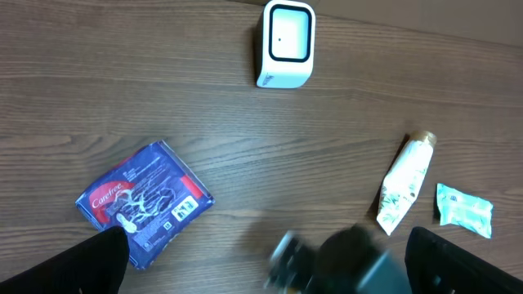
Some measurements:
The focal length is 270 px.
- gripper line to the small white scanner, vertical (wrist cam): up: 4.4 centimetres
- the small white scanner forward distance from tips along the tool axis: 38.4 centimetres
- side shift to align with the small white scanner: right: 3.2 centimetres
